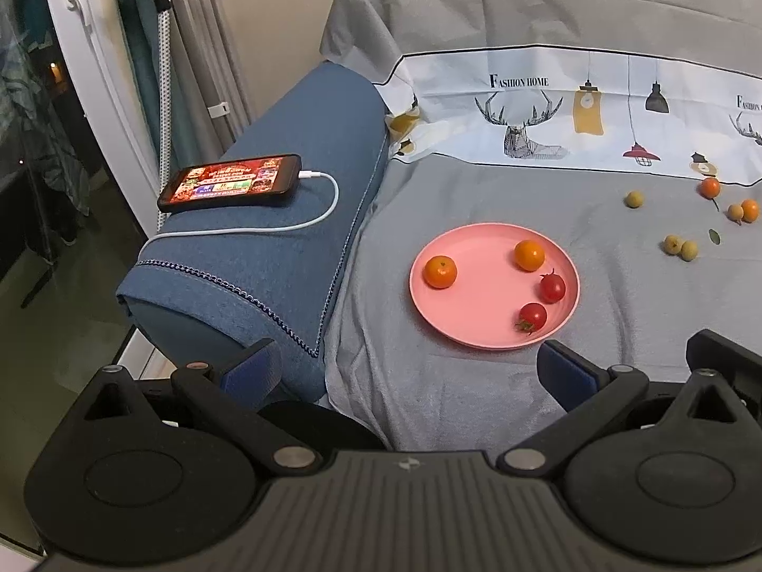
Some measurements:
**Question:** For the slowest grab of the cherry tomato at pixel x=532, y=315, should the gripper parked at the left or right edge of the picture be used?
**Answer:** Left

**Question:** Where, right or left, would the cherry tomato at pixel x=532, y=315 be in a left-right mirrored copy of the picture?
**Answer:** Left

